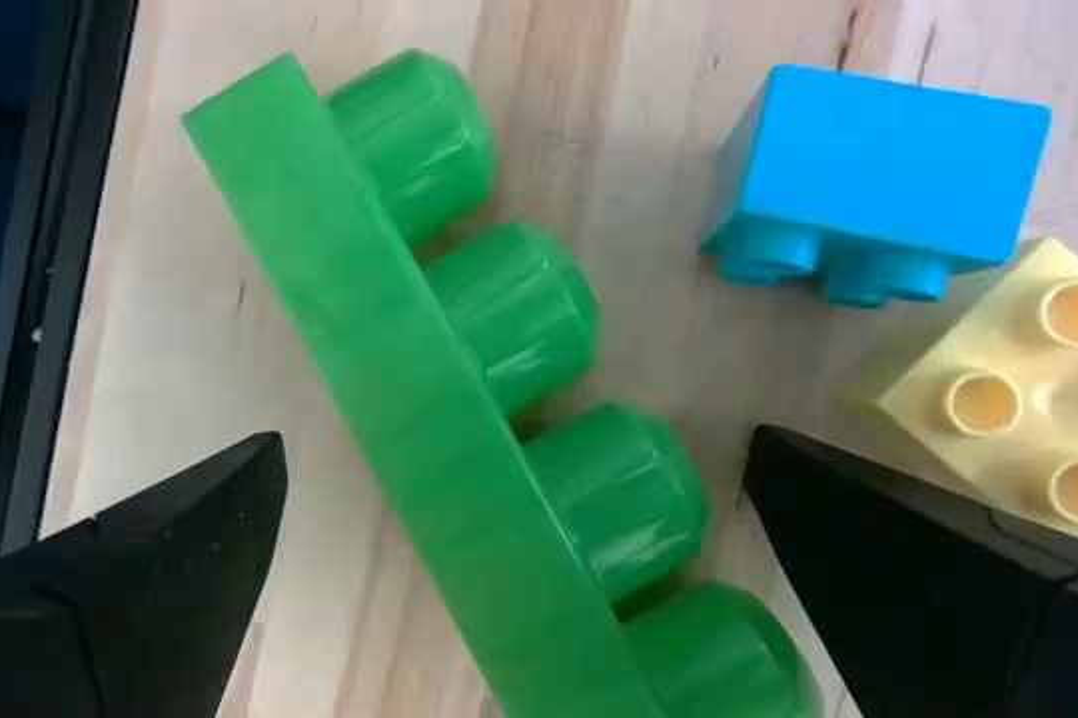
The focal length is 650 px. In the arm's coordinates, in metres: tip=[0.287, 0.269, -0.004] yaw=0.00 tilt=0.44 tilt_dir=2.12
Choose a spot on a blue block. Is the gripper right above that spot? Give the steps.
Blue block: pixel (887, 182)
Where the gripper would land: (538, 467)
Offset right in the picture ≈ 0.044 m
Offset up in the picture ≈ 0.038 m
Picture right, in the arm's axes = (cos(yaw), sin(yaw)) = (cos(0.00), sin(0.00)) = (1.000, 0.000)
Picture up, in the arm's axes = (-sin(yaw), cos(yaw)) = (0.000, 1.000)
Move = offset right × picture right + offset up × picture up = 0.044 × (1.000, 0.000) + 0.038 × (0.000, 1.000) = (0.044, 0.038) m
New position = tip + move = (0.287, 0.269) + (0.044, 0.038) = (0.331, 0.307) m
Distance to move = √(0.044² + 0.038²) = 0.058 m
Lined up (within 0.02 m)? 0.058 ≥ 0.02, so no
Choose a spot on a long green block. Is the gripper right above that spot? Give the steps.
Long green block: pixel (478, 421)
Where the gripper would land: (538, 467)
Offset right in the picture ≈ -0.003 m
Offset up in the picture ≈ 0.010 m
Picture right, in the arm's axes = (cos(yaw), sin(yaw)) = (cos(0.00), sin(0.00)) = (1.000, 0.000)
Picture up, in the arm's axes = (-sin(yaw), cos(yaw)) = (0.000, 1.000)
Move = offset right × picture right + offset up × picture up = -0.003 × (1.000, 0.000) + 0.010 × (0.000, 1.000) = (-0.003, 0.010) m
New position = tip + move = (0.287, 0.269) + (-0.003, 0.010) = (0.284, 0.279) m
Distance to move = √((-0.003)² + 0.010²) = 0.010 m
Lined up (within 0.02 m)? 0.010 < 0.02, so yes
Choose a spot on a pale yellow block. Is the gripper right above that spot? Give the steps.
Pale yellow block: pixel (1017, 401)
Where the gripper would land: (538, 467)
Offset right in the picture ≈ 0.062 m
Offset up in the picture ≈ 0.013 m
Picture right, in the arm's axes = (cos(yaw), sin(yaw)) = (cos(0.00), sin(0.00)) = (1.000, 0.000)
Picture up, in the arm's axes = (-sin(yaw), cos(yaw)) = (0.000, 1.000)
Move = offset right × picture right + offset up × picture up = 0.062 × (1.000, 0.000) + 0.013 × (0.000, 1.000) = (0.062, 0.013) m
New position = tip + move = (0.287, 0.269) + (0.062, 0.013) = (0.349, 0.282) m
Distance to move = √(0.062² + 0.013²) = 0.063 m
Lined up (within 0.02 m)? 0.063 ≥ 0.02, so no
